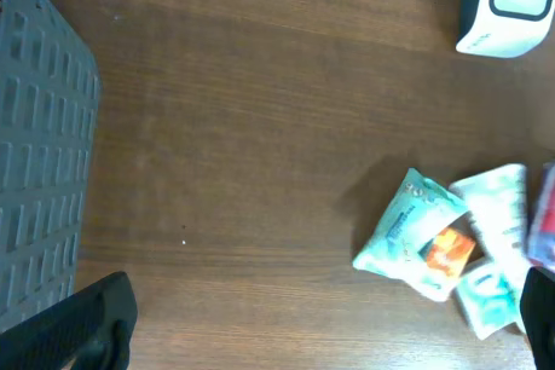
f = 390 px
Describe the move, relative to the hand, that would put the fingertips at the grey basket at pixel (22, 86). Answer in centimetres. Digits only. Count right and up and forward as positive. -18, 1, 15
